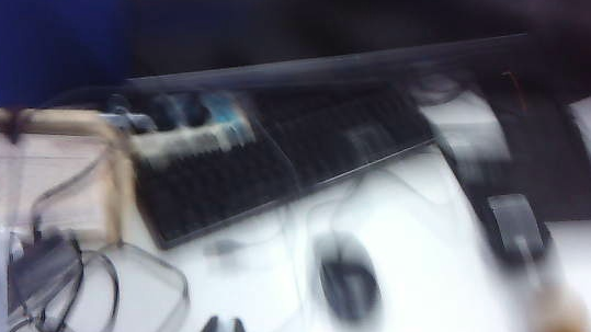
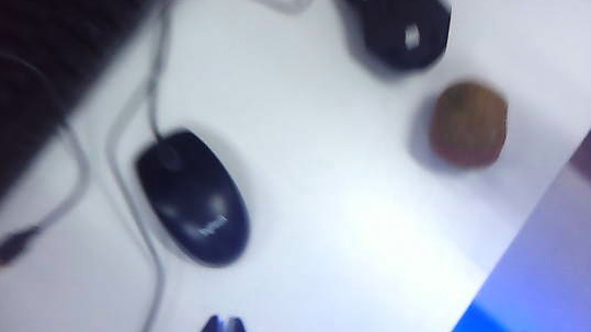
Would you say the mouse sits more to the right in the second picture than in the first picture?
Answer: no
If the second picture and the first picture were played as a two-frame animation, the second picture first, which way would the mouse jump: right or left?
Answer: right
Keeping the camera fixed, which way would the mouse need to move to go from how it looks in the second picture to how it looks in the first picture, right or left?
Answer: right
